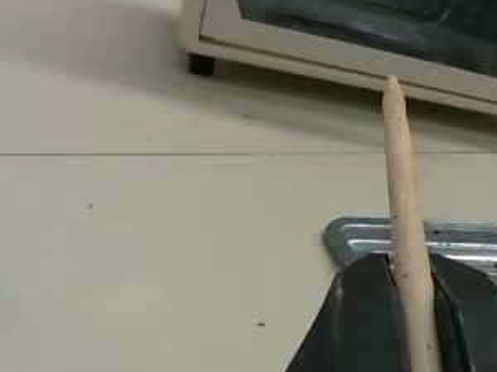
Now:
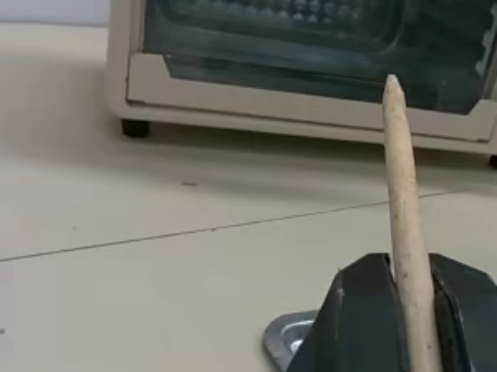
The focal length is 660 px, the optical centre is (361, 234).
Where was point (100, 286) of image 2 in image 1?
[172, 185]
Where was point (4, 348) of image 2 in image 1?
[92, 219]
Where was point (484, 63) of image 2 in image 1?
out of view
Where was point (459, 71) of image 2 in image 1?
out of view
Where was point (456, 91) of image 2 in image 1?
out of view
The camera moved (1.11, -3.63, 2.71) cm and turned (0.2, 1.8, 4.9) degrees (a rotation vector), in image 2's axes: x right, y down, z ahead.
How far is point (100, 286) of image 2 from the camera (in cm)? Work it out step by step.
In image 1: (172, 185)
Lens distortion: small
With the camera's turn undone = (172, 185) rotated by (-0.2, -1.8, -4.9) degrees = (146, 204)
Parallax in y = 204 - 286 = -82 px
Pixels from centre = 204 - 234 = -30 px
Depth = (focal length * move down - pixels from centre * move ahead) / parallax = (660 * (-3.63) - (-30) * 2.71) / (-82) = (-2395.8 - (-81.3)) / (-82) = -2314.5 / (-82) = 28.2 cm
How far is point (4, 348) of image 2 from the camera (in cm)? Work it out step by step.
In image 1: (92, 219)
Lens distortion: too large to triangulate
Estimated depth ≈ 23.3 cm
